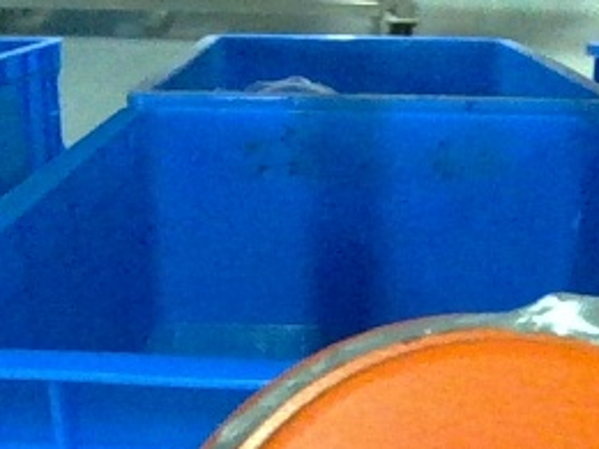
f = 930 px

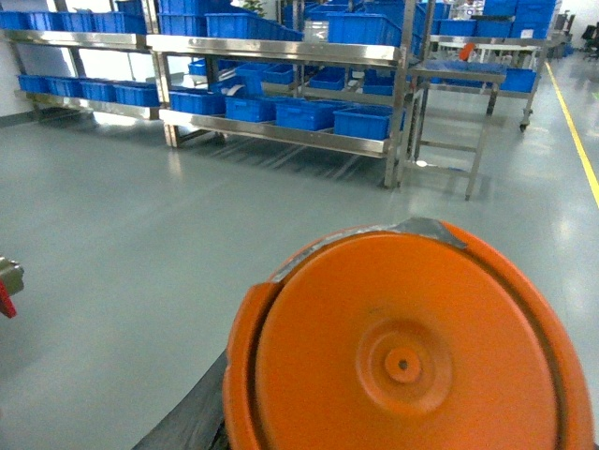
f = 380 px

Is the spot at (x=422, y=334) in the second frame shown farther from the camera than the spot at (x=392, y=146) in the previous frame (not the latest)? no
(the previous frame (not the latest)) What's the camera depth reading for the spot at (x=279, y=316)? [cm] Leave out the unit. 65.7
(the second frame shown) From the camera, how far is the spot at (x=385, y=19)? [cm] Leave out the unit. 208.3
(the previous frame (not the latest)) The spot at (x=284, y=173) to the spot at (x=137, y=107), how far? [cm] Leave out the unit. 10.8
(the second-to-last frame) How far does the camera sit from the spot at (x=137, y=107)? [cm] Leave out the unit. 63.4
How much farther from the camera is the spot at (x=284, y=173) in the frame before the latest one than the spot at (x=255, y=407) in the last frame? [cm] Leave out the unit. 55.3
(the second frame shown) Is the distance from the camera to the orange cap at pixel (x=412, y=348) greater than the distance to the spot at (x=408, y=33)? no
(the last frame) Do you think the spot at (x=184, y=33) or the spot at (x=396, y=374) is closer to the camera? spot at (x=396, y=374)
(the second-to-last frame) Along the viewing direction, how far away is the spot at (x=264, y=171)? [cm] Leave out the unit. 63.5
